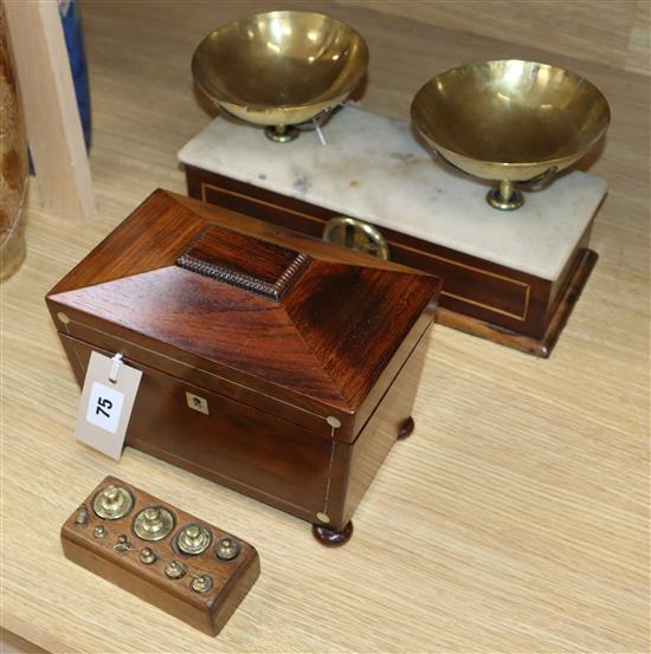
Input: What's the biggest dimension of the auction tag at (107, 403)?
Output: about 6.9 cm
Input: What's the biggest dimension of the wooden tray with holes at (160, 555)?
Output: about 13.2 cm
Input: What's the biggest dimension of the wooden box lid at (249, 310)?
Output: about 24.6 cm
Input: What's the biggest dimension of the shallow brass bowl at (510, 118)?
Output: about 15.7 cm
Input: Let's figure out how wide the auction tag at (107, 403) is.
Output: about 3.8 cm
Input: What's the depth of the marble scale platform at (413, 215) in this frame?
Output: about 128.1 cm
